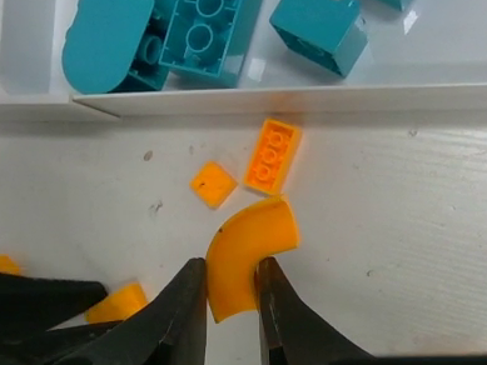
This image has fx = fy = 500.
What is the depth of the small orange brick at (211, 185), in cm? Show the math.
Actual size ≈ 1.7 cm
Edges: (200, 197), (225, 171)
Apparent size = √((225 − 200)² + (197 − 171)²) = 36 px
Depth = focal length × actual size ÷ apparent size = 500 × 1.7 ÷ 36 = 23.6 cm
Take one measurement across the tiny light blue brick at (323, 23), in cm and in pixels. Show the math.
Actual size ≈ 4.0 cm
Edges: (281, 1), (365, 46)
Apparent size = √((365 − 281)² + (46 − 1)²) = 95 px
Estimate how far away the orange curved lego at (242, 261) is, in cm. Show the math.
Actual size ≈ 3.9 cm
Edges: (211, 308), (284, 198)
Apparent size = √((284 − 211)² + (308 − 198)²) = 132 px
Depth = focal length × actual size ÷ apparent size = 500 × 3.9 ÷ 132 = 14.8 cm
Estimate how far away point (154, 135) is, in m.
0.253
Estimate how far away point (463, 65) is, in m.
0.203
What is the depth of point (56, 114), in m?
0.249
